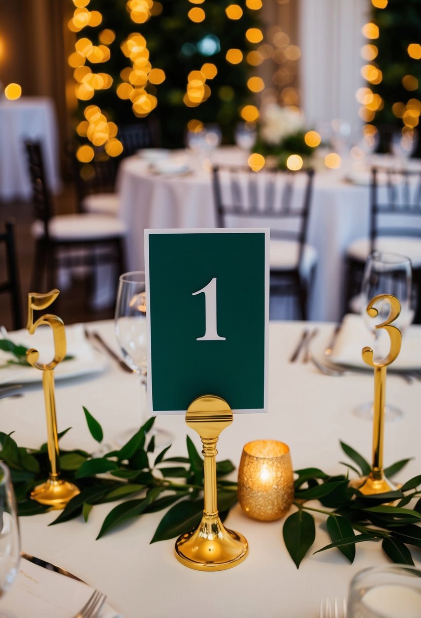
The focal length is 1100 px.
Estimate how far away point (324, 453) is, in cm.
120.7
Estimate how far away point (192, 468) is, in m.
1.099
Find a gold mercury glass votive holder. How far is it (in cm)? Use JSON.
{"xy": [265, 480], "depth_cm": 104.8}
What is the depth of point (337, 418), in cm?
131.0
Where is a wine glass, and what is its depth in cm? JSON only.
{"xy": [135, 340], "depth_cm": 125.4}
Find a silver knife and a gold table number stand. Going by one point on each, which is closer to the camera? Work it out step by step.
Silver knife: at (49, 566), depth ≈ 97.9 cm
Gold table number stand: at (54, 484), depth ≈ 110.5 cm
Compare the depths: 97.9 < 110.5
Answer: silver knife
